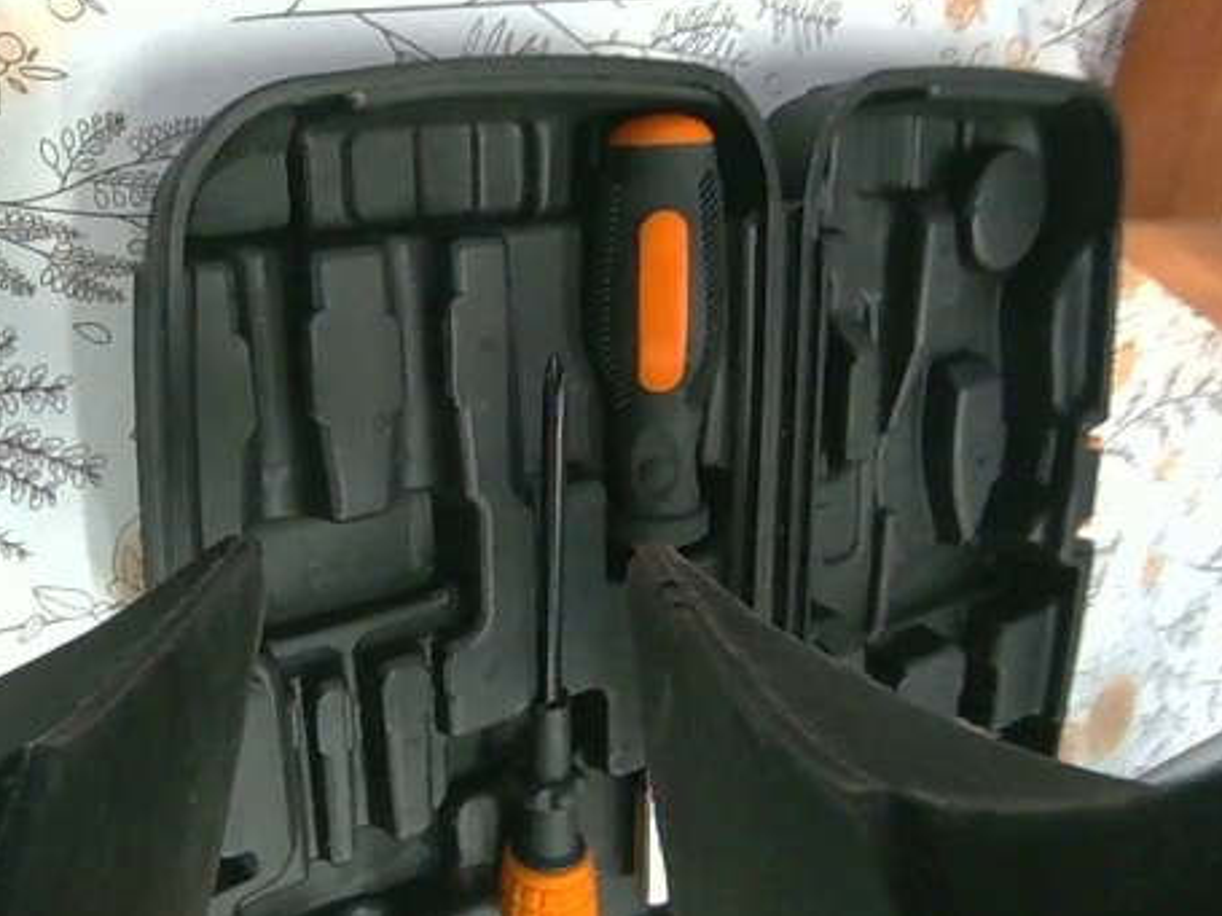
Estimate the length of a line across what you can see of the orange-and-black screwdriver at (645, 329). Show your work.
Physical span: about 3.1 cm
Opposite edges: (586, 329), (726, 329)
Span in pixels = 726 - 586 = 140 px
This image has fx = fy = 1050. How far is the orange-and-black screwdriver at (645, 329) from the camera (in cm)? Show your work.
Depth = focal length * physical span / span in pixels = 1050 * 3.1 / 140 = 23.2 cm
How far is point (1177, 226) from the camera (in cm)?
33.3
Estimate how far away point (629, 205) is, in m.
0.219
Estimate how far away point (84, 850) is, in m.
0.080
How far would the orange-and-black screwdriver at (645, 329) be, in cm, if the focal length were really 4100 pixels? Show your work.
Depth = focal length * physical span / span in pixels = 4100 * 3.1 / 140 = 90.8 cm
